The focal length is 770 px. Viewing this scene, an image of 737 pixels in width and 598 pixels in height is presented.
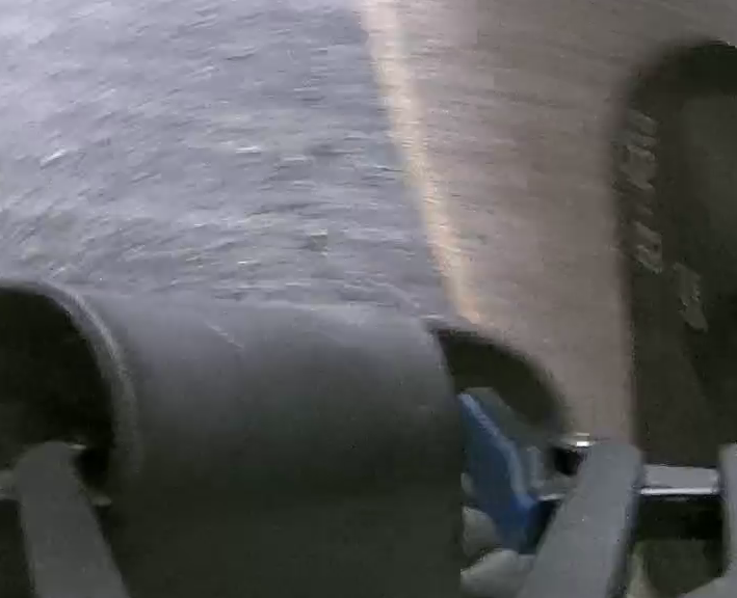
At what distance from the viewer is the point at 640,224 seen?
33.3 cm

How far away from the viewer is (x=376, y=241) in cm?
30.2

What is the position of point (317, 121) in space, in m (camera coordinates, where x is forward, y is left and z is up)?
(0.307, 0.020, 0.071)

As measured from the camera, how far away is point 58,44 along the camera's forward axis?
276mm

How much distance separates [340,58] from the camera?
0.318m

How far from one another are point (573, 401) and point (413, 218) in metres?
0.101

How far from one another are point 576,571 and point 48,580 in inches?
1.96

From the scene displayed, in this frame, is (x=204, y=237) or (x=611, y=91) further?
(x=611, y=91)

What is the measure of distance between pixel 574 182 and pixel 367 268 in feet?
0.367

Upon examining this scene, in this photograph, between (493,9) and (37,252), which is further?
(493,9)

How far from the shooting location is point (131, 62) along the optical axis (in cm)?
28.5

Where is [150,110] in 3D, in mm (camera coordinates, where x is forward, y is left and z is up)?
(284, 84, 72)

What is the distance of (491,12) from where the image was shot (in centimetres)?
35.2

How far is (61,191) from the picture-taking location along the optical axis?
10.40 inches

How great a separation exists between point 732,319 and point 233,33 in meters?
0.245

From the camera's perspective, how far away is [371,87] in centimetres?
31.9

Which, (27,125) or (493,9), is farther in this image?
(493,9)

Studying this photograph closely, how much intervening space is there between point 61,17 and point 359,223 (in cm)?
14.7

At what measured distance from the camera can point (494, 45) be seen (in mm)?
348

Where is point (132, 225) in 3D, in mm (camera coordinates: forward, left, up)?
(271, 85, 26)
